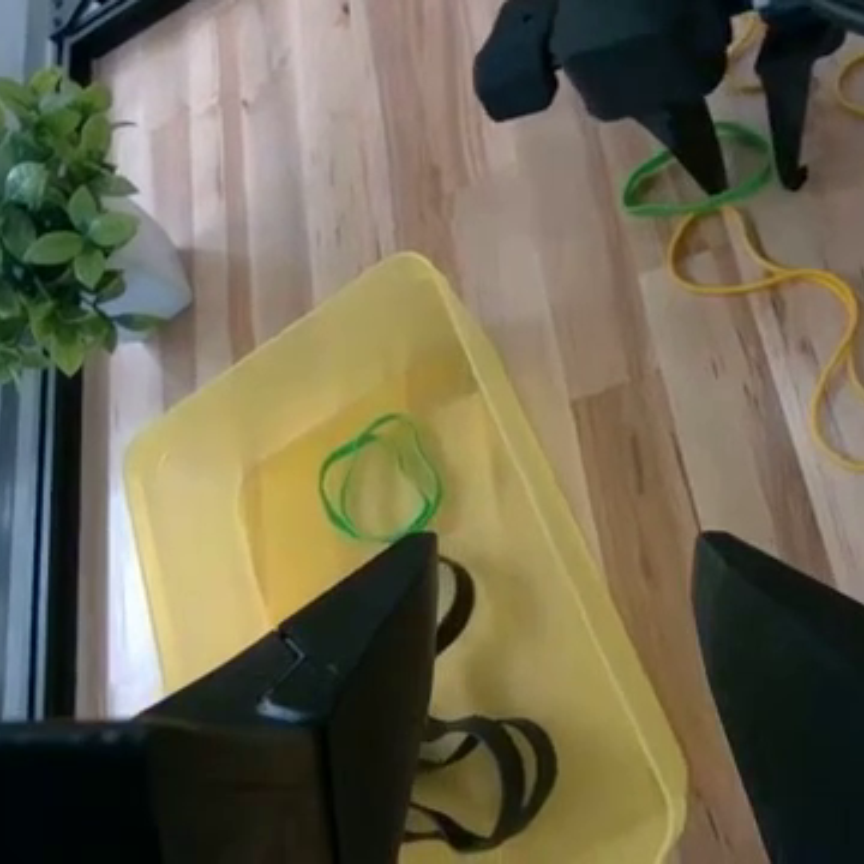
The shallow translucent yellow plastic bin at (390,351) is at a depth of 39 centimetres.
Relative to the gripper, the shallow translucent yellow plastic bin is on the left.
